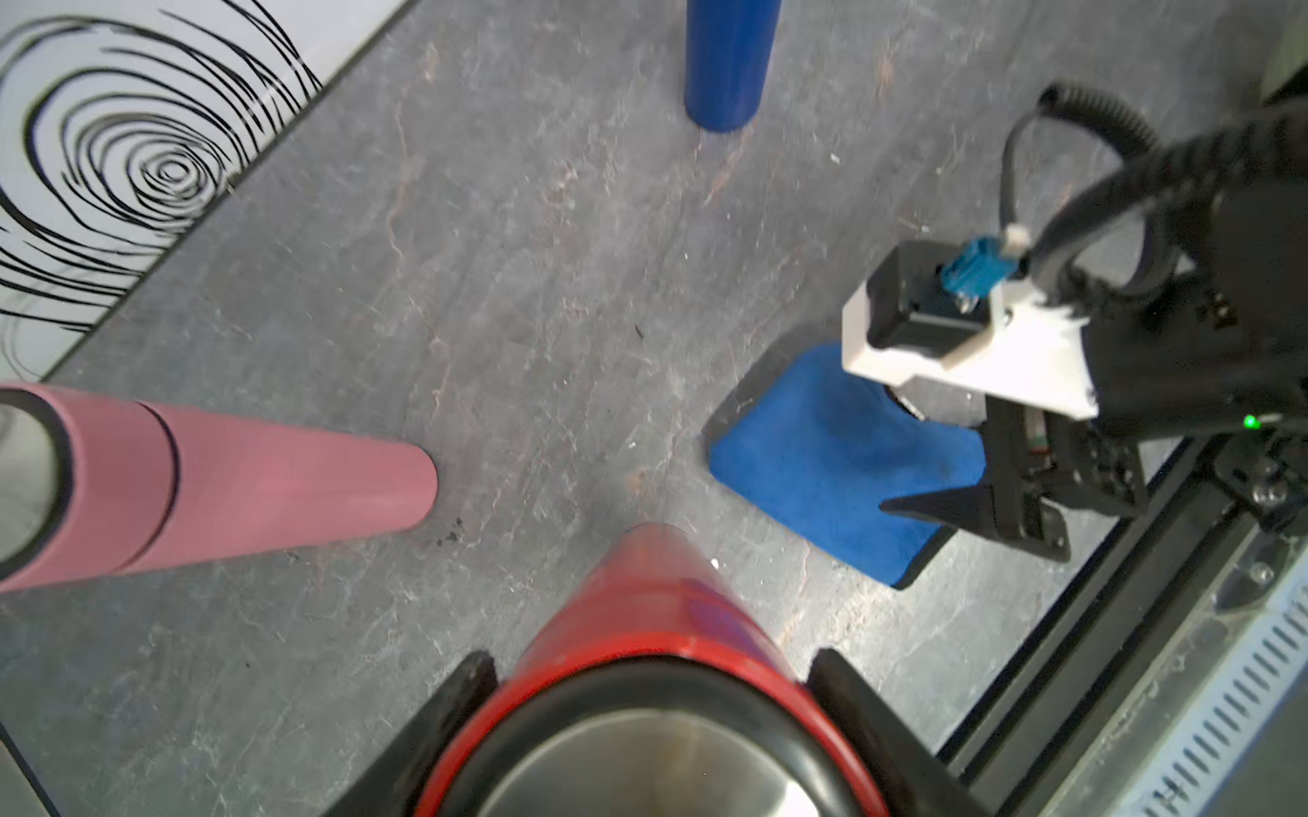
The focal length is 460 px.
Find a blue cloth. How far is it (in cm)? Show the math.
Position in the image: (828, 449)
Edges: (799, 535), (888, 395)
Size in pixels = √((888 - 799)² + (535 - 395)²) = 166 px
True size ≈ 11.0 cm
Distance = focal length × true size / size in pixels = 460 × 11.0 / 166 = 30.5 cm
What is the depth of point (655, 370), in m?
0.363
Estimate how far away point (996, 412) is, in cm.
19.6
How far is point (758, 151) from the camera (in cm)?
38.2
